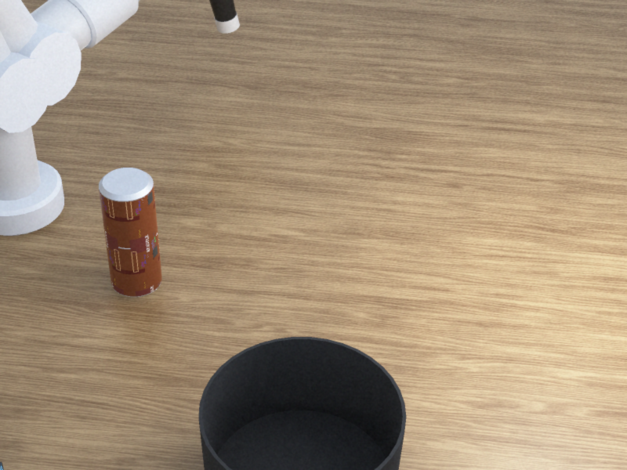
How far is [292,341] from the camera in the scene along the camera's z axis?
3.127ft

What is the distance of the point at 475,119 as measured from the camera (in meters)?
1.396

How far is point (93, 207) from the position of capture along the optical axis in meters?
1.239

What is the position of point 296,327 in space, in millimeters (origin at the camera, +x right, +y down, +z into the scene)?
(-17, 93, 1098)

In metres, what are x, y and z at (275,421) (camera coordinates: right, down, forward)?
(-0.035, 0.171, 0.997)

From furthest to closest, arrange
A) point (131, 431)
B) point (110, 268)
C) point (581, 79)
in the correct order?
point (581, 79)
point (110, 268)
point (131, 431)

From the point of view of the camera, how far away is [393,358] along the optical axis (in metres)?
1.067

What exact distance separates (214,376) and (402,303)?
0.919 feet

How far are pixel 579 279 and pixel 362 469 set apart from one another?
35.6 cm

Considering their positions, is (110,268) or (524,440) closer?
(524,440)

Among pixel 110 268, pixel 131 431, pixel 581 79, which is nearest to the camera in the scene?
pixel 131 431

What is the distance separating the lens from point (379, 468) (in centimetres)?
84.5

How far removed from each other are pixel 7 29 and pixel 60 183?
0.205 metres

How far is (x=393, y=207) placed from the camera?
4.107 feet

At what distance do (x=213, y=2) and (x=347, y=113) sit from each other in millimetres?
220

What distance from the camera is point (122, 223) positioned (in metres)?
1.057

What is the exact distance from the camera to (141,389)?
1.028 meters

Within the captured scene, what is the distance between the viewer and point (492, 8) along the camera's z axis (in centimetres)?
162.9

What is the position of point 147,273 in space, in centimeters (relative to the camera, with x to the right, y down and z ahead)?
(-16.9, 4.0, 110.7)

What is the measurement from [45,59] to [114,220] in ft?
0.644

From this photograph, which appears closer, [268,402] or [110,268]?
[268,402]

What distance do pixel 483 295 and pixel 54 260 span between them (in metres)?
0.460
